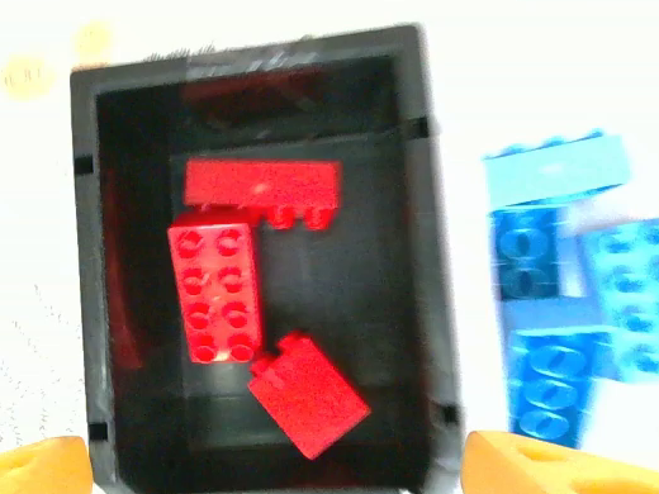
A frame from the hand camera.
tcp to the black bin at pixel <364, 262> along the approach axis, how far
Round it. 5 inches
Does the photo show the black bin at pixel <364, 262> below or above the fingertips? above
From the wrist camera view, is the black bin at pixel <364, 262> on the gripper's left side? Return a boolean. false
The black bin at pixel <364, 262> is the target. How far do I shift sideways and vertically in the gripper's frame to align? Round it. right by 2 inches, down by 1 inch
